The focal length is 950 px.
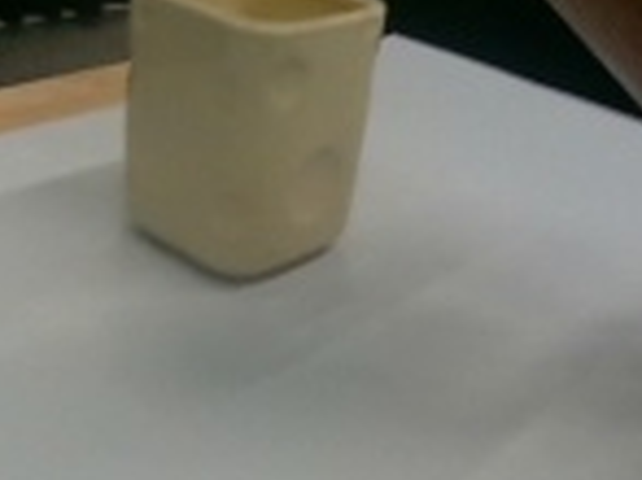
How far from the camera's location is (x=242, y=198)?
375mm

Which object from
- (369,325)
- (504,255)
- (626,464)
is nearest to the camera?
(626,464)

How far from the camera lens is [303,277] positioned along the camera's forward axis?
411mm

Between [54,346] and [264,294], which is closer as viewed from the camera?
[54,346]

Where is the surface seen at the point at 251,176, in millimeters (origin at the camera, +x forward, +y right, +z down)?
(369, -27, -24)

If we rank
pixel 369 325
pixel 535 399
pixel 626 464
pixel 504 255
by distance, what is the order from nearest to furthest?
1. pixel 626 464
2. pixel 535 399
3. pixel 369 325
4. pixel 504 255

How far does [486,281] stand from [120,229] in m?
0.168

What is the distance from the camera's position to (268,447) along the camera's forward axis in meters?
0.308

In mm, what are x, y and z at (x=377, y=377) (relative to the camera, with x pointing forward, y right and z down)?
(354, 21, 52)

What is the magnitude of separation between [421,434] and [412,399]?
0.063 ft

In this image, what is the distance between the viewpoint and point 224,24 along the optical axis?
0.348 metres

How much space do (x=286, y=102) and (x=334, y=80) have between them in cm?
2.6

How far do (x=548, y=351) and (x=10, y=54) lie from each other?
7.316 ft

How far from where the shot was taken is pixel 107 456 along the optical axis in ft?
0.957

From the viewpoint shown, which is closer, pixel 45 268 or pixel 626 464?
pixel 626 464

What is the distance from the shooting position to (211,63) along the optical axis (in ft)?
1.171

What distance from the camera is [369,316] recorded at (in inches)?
15.39

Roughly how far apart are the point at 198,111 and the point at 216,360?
0.096 meters

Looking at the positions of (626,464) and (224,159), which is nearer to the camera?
(626,464)

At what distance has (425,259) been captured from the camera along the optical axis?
44.3 centimetres

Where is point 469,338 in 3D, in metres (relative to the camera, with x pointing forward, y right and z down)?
(0.389, 0.061, 0.041)

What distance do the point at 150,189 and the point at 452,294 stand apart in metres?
0.138

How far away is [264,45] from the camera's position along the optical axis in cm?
34.7
